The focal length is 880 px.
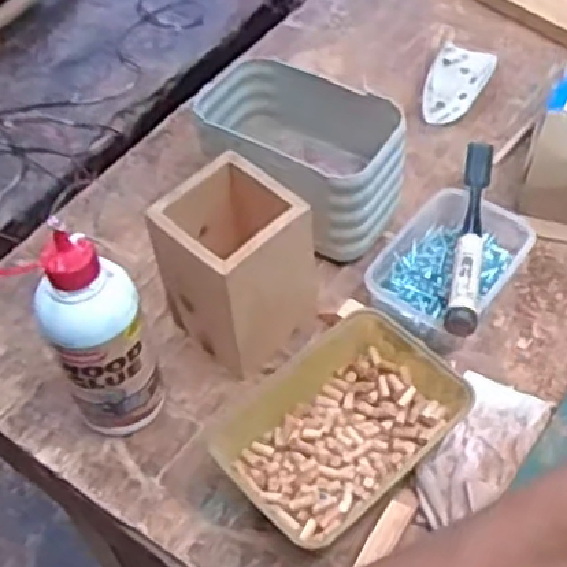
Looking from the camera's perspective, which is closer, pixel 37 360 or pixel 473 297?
pixel 473 297

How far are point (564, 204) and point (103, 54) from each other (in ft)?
6.256

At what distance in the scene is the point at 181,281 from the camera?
2.265 feet

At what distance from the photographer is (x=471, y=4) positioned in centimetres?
101.1

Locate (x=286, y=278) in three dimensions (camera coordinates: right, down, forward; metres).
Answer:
(0.003, -0.003, 0.687)

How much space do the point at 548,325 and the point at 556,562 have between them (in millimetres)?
443

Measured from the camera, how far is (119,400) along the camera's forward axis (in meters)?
0.665

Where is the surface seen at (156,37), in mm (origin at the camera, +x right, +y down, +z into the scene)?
(-352, -684, 2536)

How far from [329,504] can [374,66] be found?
0.515 m

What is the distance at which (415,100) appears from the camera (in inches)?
35.85

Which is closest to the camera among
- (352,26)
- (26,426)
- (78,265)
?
(78,265)

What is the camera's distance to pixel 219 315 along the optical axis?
2.241 feet

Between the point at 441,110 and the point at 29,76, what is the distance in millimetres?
1768

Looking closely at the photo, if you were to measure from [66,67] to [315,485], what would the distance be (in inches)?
80.48

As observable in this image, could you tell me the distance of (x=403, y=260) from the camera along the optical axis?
0.755 meters

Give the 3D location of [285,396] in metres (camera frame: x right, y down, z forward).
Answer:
(0.002, 0.086, 0.669)

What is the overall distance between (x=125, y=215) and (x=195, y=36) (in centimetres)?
176.5

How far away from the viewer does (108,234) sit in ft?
2.879

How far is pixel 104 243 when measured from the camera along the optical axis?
0.836 meters

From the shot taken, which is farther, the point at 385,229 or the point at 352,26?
the point at 352,26

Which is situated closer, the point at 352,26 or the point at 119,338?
the point at 119,338

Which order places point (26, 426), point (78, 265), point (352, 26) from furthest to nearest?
point (352, 26) → point (26, 426) → point (78, 265)

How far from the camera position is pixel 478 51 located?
38.19 inches
